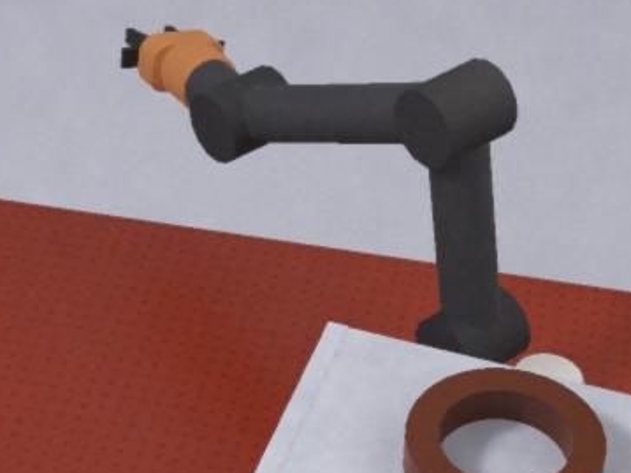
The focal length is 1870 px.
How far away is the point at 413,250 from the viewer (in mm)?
2881

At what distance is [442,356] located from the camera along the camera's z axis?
1.139 meters

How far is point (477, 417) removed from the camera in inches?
43.07

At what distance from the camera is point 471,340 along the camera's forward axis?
1619 mm

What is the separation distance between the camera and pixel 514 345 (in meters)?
1.648

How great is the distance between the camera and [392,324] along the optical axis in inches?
71.41

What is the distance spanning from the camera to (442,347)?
163.8 cm

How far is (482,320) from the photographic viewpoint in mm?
1623
